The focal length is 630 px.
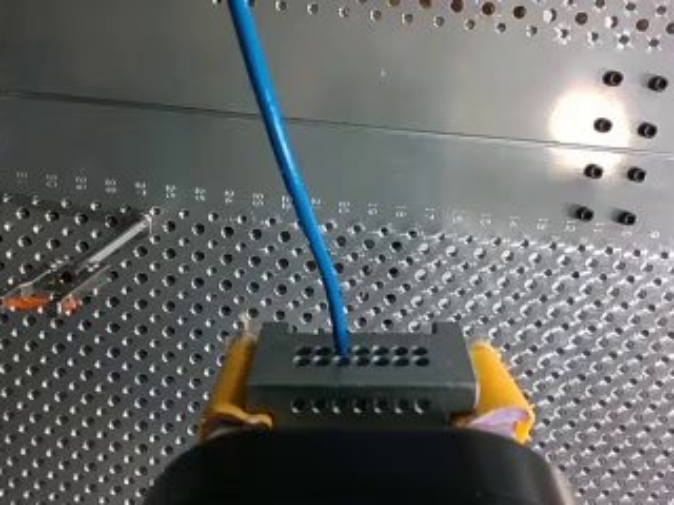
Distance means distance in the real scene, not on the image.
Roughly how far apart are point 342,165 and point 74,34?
0.620 feet

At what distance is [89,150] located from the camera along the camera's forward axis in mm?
434

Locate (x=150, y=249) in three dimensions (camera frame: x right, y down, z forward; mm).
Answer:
(-132, -2, 452)

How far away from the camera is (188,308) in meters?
0.464

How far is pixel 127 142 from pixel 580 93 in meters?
0.302

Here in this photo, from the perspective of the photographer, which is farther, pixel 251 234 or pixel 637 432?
pixel 637 432

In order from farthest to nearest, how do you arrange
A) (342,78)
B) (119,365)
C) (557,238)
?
(119,365)
(557,238)
(342,78)

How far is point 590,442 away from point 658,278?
5.49 inches

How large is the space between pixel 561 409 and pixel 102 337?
35.3 cm

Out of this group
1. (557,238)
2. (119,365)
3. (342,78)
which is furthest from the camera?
(119,365)

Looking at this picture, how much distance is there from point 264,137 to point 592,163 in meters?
0.224

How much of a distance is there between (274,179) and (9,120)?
178 mm

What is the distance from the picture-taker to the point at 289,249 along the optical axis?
45.0 cm

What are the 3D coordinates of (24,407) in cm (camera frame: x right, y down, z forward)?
(-23.9, 11.9, 49.1)

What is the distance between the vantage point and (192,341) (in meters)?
0.471

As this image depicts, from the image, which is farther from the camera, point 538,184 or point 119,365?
point 119,365

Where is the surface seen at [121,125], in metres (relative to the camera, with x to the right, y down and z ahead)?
(-0.143, -0.085, 0.429)

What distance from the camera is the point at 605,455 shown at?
494mm

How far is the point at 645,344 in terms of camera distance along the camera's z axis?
1.532 ft

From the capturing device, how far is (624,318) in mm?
462

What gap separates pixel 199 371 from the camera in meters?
0.478

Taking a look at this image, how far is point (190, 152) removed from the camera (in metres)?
0.434

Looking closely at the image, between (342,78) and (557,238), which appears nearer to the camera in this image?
(342,78)
